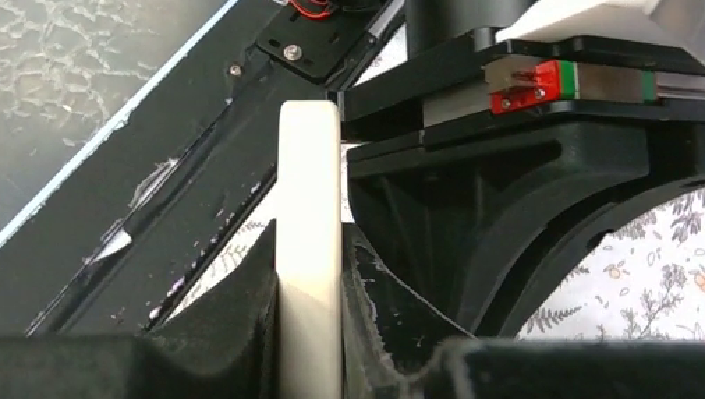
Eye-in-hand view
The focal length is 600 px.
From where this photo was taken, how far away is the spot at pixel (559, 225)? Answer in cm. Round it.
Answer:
17 centimetres
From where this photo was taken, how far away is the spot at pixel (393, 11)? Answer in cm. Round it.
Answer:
52 centimetres
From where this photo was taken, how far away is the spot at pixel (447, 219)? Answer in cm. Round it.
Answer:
17 centimetres
